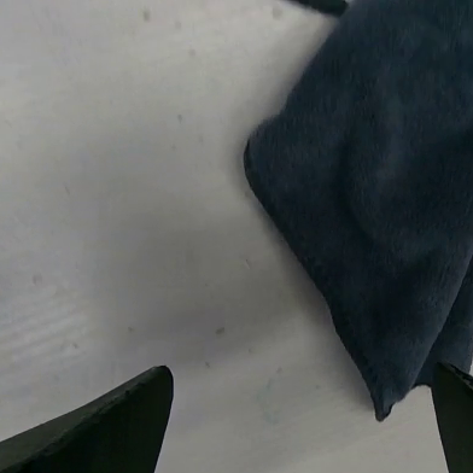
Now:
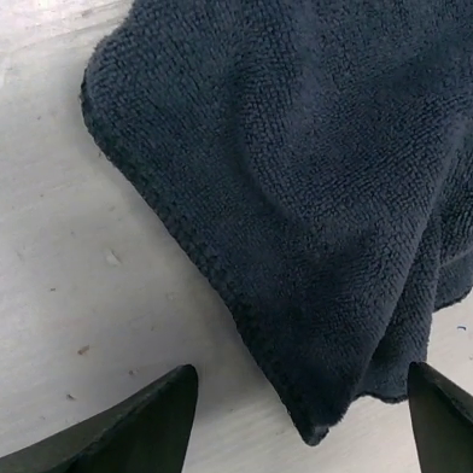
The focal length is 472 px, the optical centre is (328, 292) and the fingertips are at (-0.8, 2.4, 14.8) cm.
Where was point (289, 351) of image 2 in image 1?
[369, 340]
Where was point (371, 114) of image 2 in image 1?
[437, 169]
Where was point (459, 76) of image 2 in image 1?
out of view
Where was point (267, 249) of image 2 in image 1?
[357, 262]
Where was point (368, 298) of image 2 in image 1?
[431, 301]
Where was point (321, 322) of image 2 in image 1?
[395, 318]
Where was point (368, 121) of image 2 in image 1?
[435, 174]
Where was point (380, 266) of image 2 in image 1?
[441, 277]
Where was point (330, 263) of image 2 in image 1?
[403, 274]
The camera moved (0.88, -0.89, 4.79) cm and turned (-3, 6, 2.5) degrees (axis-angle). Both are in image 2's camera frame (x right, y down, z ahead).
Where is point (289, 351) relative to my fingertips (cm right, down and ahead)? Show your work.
Same point in image 1: (369, 340)
Lens distortion: small
Corrected for the turn = (369, 340) rotated by (3, -6, -2.5) degrees = (321, 314)
Parallax in y = 314 - 351 = -37 px
Pixels from centre = 314 - 292 = 22 px
Depth = (focal length · move down - pixels from centre · move ahead) / parallax = (472 · (-0.89) - 22 · 4.79) / (-37) = (-420.08 - 105.38) / (-37) = -525.46 / (-37) = 14.2 cm
Right of the camera = (x - centre x) · depth / focal length = (289 - 328) · 14.2 / 472 = -1.2 cm
Down from the camera = (y - centre y) · depth / focal length = (351 - 292) · 14.2 / 472 = 1.8 cm
Offset = (right, down, depth) - fingertips = (-1.2, 1.8, 14.2) - (-0.8, 2.4, 14.8) = (-0.4, -0.6, -0.6) cm
Between the fingers? yes
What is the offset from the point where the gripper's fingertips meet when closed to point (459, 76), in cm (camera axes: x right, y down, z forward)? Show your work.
Same point in image 1: out of view, so can't triangulate
Estimated depth ≈ 13.2 cm
Right of the camera = (x - centre x) · depth / focal length = (459 - 328) · 13.2 / 472 = 3.7 cm
Down from the camera = (y - centre y) · depth / focal length = (76 - 292) · 13.2 / 472 = -6.0 cm
Offset = (right, down, depth) - fingertips = (3.7, -6.0, 13.2) - (-0.8, 2.4, 14.8) = (4.5, -8.4, -1.6) cm
Between the fingers? no
